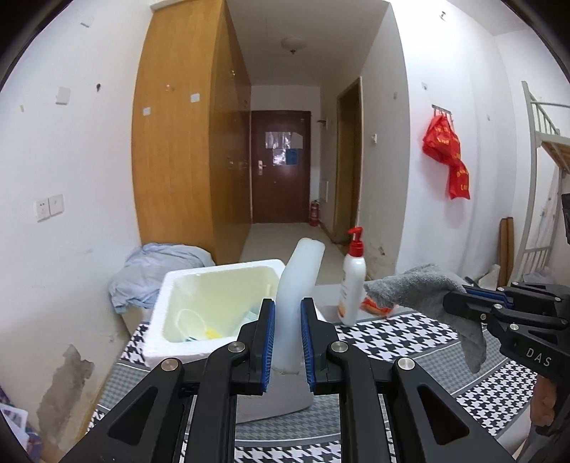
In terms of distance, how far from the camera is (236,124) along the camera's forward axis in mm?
2098

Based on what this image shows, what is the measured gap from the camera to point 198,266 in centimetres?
125.0

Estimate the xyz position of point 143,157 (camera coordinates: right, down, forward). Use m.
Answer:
(-0.962, -0.608, 1.152)

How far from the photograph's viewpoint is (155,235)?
53.65 inches

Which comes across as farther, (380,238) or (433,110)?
(380,238)

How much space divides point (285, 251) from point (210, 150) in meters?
1.737

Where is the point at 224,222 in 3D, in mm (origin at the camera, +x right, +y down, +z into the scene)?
(-503, -207, 1733)

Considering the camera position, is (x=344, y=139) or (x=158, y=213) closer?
(x=158, y=213)

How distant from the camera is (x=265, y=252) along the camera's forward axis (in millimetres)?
2711

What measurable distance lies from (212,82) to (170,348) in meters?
1.507

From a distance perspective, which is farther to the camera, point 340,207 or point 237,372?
point 340,207

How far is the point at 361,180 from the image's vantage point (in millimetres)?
2017

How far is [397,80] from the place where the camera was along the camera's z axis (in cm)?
108.2

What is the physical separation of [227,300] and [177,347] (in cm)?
14.4

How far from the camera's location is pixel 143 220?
4.301 ft

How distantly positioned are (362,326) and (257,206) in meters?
3.622

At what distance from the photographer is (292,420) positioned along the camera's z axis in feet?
0.763
